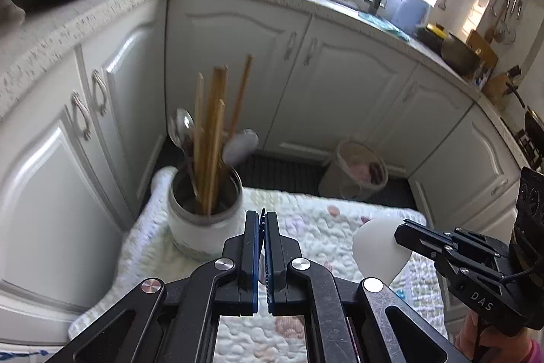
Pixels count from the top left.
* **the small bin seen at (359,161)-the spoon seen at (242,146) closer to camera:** The spoon.
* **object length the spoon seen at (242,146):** 4.8 centimetres.
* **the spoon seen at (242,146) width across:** 2.8 centimetres.
